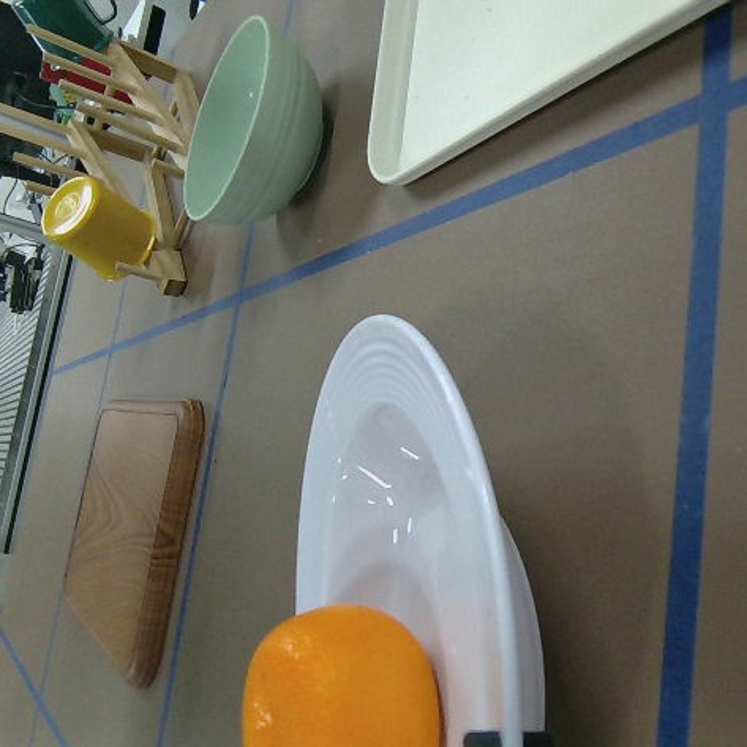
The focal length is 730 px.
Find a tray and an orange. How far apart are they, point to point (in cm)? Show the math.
Tray: at (466, 67), depth ≈ 34.8 cm
Orange: at (340, 686), depth ≈ 20.9 cm
Gap in the image plane ≈ 24.0 cm
Depth gap = 34.8 − 20.9 = 13.9 cm
Straight-line distance = √(gap in the image plane² + depth gap²) = √(24.0² + 13.9²) = 27.7 cm
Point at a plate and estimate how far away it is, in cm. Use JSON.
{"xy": [403, 533], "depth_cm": 28.3}
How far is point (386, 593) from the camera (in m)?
0.28
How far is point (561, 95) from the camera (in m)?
0.28
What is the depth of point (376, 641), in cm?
22.4
